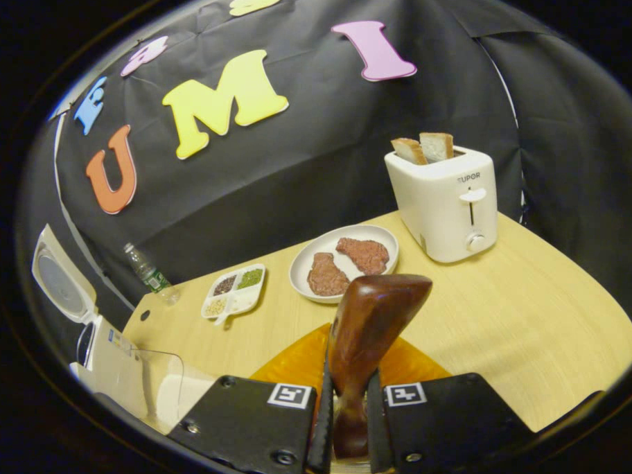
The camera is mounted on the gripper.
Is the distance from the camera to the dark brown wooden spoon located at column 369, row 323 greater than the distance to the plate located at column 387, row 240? nope
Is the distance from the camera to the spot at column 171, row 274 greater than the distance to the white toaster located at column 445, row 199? yep
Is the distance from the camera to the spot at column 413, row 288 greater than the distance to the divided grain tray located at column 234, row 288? nope
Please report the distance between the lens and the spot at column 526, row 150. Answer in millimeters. 452 millimeters
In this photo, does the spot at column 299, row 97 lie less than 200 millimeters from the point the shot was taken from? nope
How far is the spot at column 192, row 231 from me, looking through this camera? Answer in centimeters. 63 centimeters
